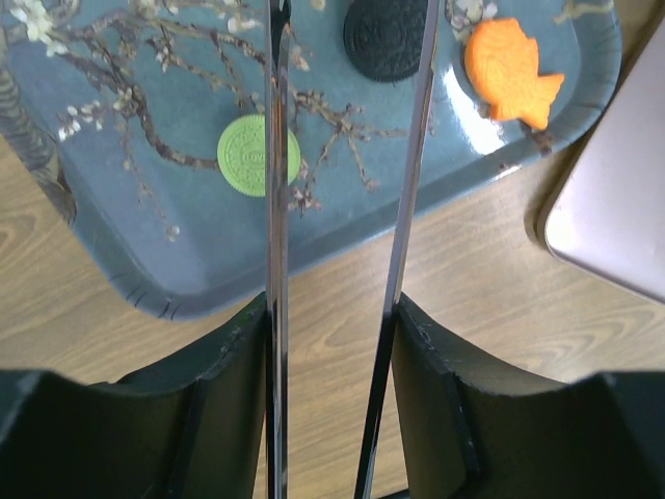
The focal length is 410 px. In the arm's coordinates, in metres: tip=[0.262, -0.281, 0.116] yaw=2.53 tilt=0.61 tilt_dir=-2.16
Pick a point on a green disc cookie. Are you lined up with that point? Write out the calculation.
Green disc cookie: at (241, 148)
Going straight down, the gripper lands at: (335, 239)
Gap right in the image ≈ -0.051 m
Gap up in the image ≈ 0.053 m
Image right, in the arm's axes = (cos(yaw), sin(yaw)) = (cos(2.53), sin(2.53)) = (-0.819, 0.574)
Image up, in the arm's axes = (-sin(yaw), cos(yaw)) = (-0.574, -0.819)
Move = gap right × image right + gap up × image up = -0.051 × (-0.819, 0.574) + 0.053 × (-0.574, -0.819) = (0.011, -0.073) m
Target = tip + move = (0.262, -0.281) + (0.011, -0.073) = (0.273, -0.354) m
Distance to move = √(0.011² + (-0.073)²) = 0.074 m
Lined up (within 0.02 m)? 0.074 ≥ 0.02, so no
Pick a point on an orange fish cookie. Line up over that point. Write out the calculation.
Orange fish cookie: at (500, 56)
Going straight down, the gripper lands at: (335, 239)
Gap right in the image ≈ 0.082 m
Gap up in the image ≈ 0.097 m
Image right, in the arm's axes = (cos(yaw), sin(yaw)) = (cos(2.53), sin(2.53)) = (-0.819, 0.574)
Image up, in the arm's axes = (-sin(yaw), cos(yaw)) = (-0.574, -0.819)
Move = gap right × image right + gap up × image up = 0.082 × (-0.819, 0.574) + 0.097 × (-0.574, -0.819) = (-0.123, -0.032) m
Target = tip + move = (0.262, -0.281) + (-0.123, -0.032) = (0.139, -0.313) m
Distance to move = √((-0.123)² + (-0.032)²) = 0.127 m
Lined up before the move (within 0.02 m)? 0.127 ≥ 0.02, so no
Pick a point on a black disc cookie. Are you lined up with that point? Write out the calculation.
Black disc cookie: at (384, 30)
Going straight down, the gripper lands at: (335, 239)
Gap right in the image ≈ 0.027 m
Gap up in the image ≈ 0.110 m
Image right, in the arm's axes = (cos(yaw), sin(yaw)) = (cos(2.53), sin(2.53)) = (-0.819, 0.574)
Image up, in the arm's axes = (-sin(yaw), cos(yaw)) = (-0.574, -0.819)
Move = gap right × image right + gap up × image up = 0.027 × (-0.819, 0.574) + 0.110 × (-0.574, -0.819) = (-0.085, -0.075) m
Target = tip + move = (0.262, -0.281) + (-0.085, -0.075) = (0.177, -0.356) m
Distance to move = √((-0.085)² + (-0.075)²) = 0.113 m
Lined up (within 0.02 m)? 0.113 ≥ 0.02, so no
